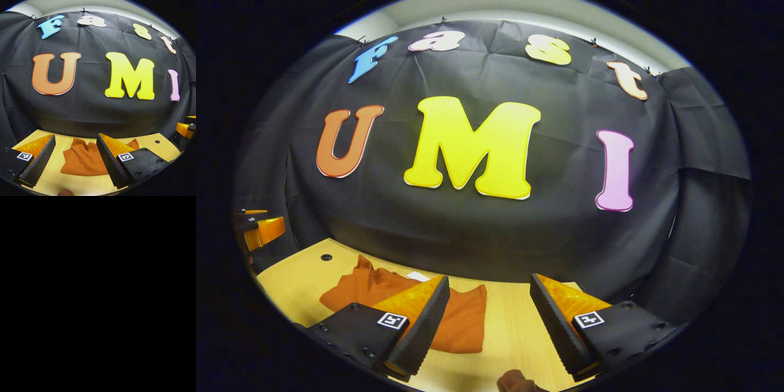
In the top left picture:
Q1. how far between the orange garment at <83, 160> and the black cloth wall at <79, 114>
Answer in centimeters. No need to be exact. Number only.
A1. 27

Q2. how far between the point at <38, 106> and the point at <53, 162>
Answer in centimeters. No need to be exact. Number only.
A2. 35

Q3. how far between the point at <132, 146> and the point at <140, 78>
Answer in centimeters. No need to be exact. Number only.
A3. 44

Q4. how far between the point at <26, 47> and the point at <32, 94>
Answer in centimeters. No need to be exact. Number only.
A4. 39

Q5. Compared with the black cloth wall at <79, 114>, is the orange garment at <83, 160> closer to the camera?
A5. yes

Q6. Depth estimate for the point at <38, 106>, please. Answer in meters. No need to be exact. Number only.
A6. 0.40

